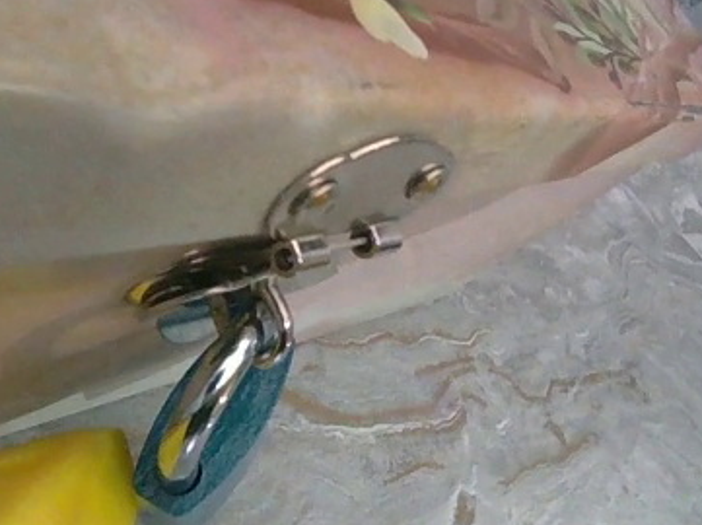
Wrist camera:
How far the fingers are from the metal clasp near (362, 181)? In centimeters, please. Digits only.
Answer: 4
